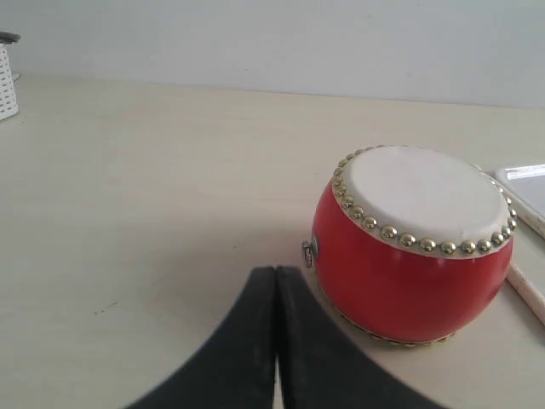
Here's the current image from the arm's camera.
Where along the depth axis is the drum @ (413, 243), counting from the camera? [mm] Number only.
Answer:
235
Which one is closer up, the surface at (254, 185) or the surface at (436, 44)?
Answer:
surface at (254, 185)
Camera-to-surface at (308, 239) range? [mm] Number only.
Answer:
393
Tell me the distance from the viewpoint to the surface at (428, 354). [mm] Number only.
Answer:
303
